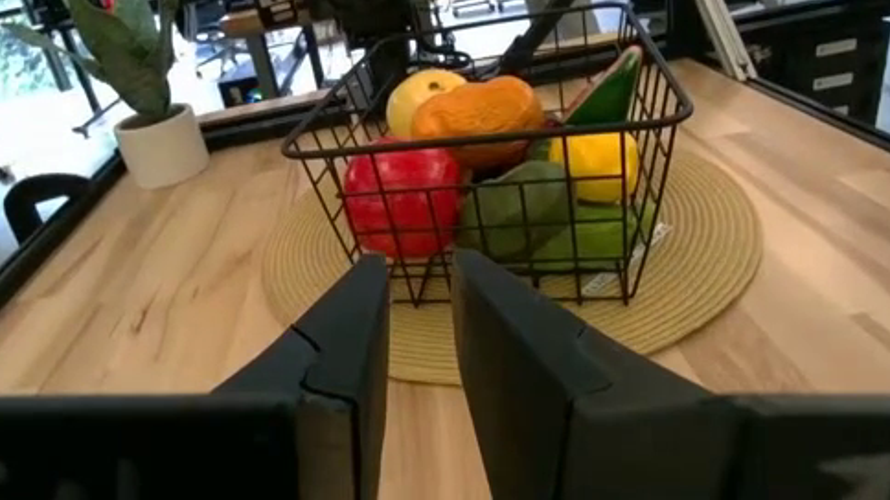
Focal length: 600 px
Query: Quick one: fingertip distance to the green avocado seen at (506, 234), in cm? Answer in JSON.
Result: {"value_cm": 25.6}
